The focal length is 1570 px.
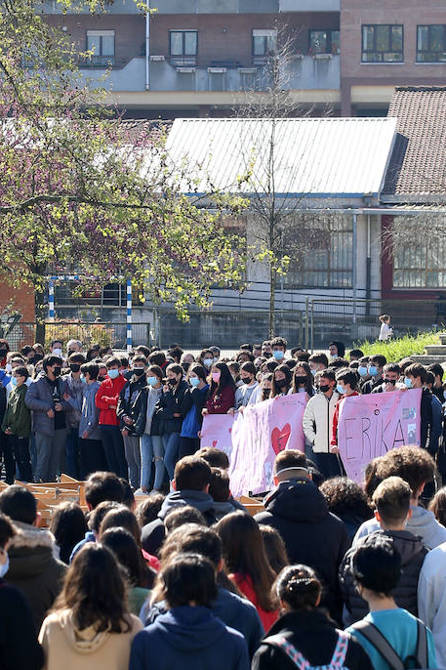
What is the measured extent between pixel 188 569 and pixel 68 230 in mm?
13761

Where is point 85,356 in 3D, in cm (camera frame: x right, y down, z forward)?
(-217, 35, 2478)

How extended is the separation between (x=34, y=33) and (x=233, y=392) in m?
5.39

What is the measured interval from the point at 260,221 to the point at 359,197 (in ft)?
10.2

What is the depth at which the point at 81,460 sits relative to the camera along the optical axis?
22.3 m

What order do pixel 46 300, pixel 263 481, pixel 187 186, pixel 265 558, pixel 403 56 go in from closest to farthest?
pixel 265 558
pixel 263 481
pixel 187 186
pixel 46 300
pixel 403 56

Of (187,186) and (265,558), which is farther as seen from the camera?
(187,186)

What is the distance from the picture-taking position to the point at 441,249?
4770cm

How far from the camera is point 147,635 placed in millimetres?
6164

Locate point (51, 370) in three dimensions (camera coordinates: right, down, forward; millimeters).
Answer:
(-2426, 503, 22201)

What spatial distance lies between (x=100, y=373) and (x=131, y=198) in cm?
333

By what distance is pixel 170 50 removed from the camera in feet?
231

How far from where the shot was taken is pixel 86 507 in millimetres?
8791

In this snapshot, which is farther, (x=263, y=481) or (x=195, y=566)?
(x=263, y=481)

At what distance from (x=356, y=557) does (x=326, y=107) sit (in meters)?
61.3

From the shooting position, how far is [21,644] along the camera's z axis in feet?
20.2

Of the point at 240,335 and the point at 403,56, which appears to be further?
the point at 403,56

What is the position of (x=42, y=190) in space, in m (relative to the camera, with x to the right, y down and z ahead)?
(-2.23, -1.77, 19.51)

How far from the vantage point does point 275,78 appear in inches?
2407

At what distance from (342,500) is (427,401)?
8.67 meters

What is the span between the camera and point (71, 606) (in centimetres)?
623

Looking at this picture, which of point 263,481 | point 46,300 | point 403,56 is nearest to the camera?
point 263,481

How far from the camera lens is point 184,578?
6.14 m
